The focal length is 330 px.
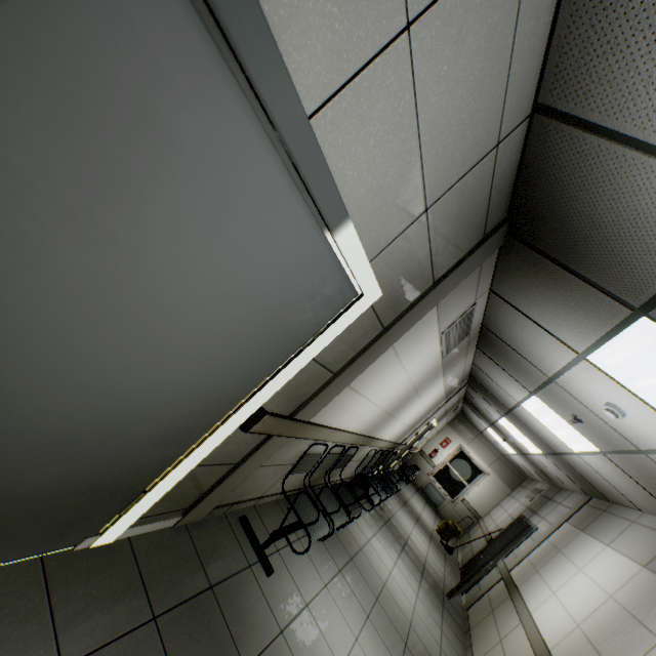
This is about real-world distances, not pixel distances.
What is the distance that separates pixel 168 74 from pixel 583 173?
6.21 ft

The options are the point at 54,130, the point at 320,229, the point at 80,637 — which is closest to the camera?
the point at 54,130

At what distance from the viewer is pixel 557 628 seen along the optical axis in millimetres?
3938

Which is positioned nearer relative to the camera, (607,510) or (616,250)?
(616,250)

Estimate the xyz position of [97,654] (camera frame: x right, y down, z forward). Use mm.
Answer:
(-1077, 1528, 1535)

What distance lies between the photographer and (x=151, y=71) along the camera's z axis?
2.19 feet

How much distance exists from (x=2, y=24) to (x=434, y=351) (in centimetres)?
373

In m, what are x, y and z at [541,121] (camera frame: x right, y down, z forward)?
(1.05, -1.02, 1.62)

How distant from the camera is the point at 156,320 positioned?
1.09m

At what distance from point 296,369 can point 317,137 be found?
1.24 m

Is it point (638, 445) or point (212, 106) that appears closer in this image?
point (212, 106)

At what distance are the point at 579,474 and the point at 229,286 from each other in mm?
7152

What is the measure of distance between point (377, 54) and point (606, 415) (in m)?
3.97

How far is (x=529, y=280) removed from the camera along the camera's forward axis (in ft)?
8.80

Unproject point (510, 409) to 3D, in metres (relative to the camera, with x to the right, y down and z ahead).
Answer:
(3.52, 1.57, 6.31)

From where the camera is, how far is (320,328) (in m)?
1.79

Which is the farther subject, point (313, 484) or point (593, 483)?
point (593, 483)

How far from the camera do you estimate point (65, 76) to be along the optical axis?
60 cm

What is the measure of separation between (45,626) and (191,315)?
1.61 m

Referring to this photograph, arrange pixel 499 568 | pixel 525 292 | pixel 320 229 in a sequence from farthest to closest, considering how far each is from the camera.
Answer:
1. pixel 499 568
2. pixel 525 292
3. pixel 320 229

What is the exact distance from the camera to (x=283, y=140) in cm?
93

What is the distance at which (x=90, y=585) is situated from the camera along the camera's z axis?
1.71 metres

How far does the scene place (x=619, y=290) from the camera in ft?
6.59
